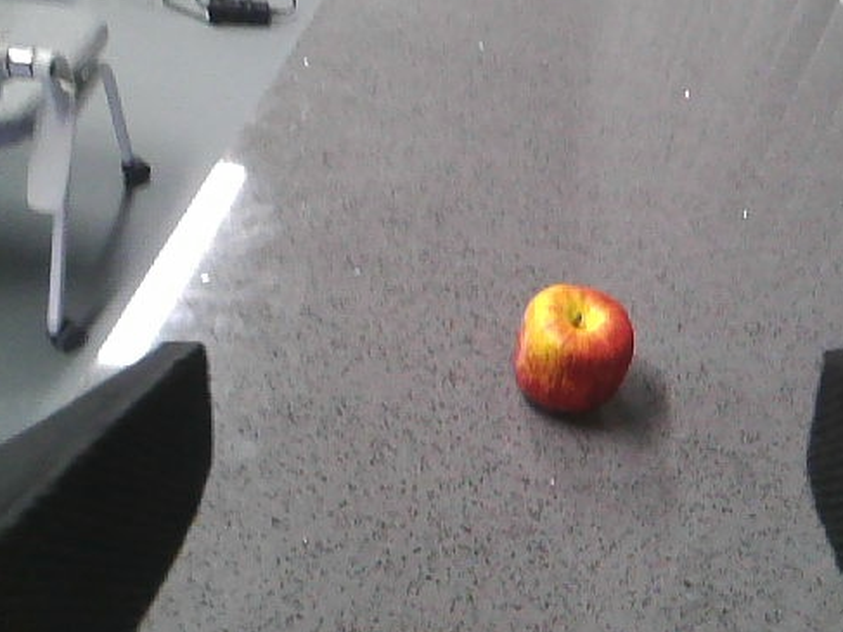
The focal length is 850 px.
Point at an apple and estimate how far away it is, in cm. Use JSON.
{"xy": [573, 359], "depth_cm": 48.6}
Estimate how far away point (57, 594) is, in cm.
8.5
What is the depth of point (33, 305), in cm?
161.8
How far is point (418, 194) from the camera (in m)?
0.684
